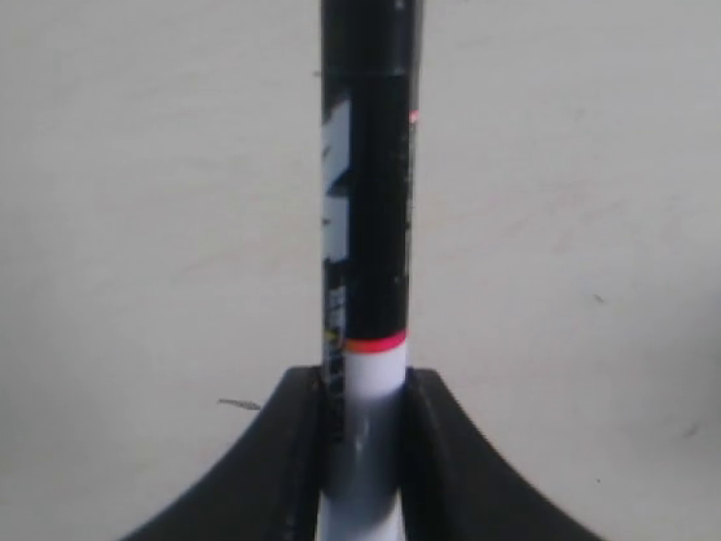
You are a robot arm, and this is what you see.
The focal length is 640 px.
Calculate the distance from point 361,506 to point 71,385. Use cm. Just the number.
13
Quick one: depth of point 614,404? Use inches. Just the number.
8
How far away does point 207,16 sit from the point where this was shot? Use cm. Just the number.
18
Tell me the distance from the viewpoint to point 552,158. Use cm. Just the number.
19
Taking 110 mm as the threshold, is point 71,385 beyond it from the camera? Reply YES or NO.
YES.
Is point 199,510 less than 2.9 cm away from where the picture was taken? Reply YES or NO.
NO.
